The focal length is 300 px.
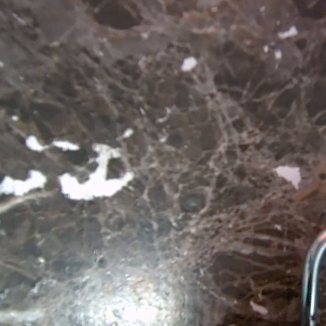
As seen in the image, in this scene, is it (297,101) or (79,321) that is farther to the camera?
(79,321)

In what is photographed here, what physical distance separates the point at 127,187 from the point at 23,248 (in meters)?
0.037

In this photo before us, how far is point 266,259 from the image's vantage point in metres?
0.085

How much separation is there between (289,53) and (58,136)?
0.070 m

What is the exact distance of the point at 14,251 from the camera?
10.9cm

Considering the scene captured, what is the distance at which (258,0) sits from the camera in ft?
0.278

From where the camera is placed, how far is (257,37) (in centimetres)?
8.5

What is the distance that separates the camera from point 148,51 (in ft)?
0.310

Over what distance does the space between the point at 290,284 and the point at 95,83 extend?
0.261 feet

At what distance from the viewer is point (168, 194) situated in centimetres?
9.4

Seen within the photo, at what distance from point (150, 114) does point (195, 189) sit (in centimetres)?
2.4

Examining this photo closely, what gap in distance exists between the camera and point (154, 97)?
0.310 ft

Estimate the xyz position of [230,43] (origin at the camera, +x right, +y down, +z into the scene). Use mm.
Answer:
(19, -31, 87)

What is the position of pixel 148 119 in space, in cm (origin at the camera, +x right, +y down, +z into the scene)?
(-0.3, -1.1, 9.5)

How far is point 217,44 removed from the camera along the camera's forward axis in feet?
0.290

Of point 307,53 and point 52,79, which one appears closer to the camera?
point 307,53

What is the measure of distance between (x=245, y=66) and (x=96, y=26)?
0.139ft

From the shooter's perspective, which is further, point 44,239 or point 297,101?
point 44,239

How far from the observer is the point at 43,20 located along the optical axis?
0.338 feet

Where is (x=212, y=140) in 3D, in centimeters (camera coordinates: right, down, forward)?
(1.5, -0.6, 9.0)

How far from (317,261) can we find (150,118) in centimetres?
6.3
